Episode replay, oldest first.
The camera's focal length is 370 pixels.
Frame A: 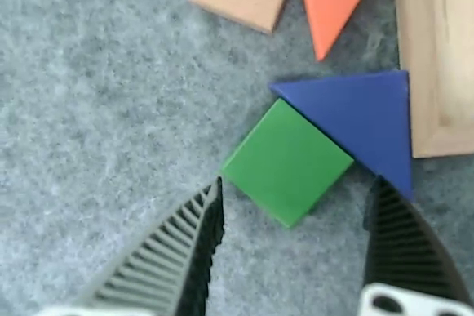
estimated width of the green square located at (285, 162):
3.5 centimetres
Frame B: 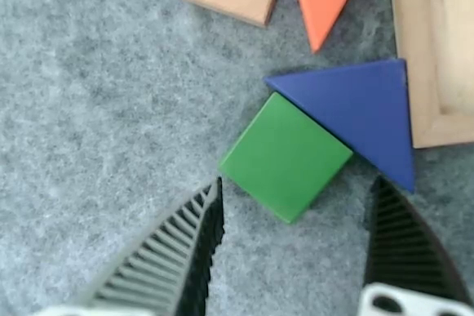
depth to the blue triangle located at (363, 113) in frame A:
13.2 centimetres
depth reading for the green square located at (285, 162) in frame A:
13.5 centimetres
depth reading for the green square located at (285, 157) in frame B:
13.3 centimetres
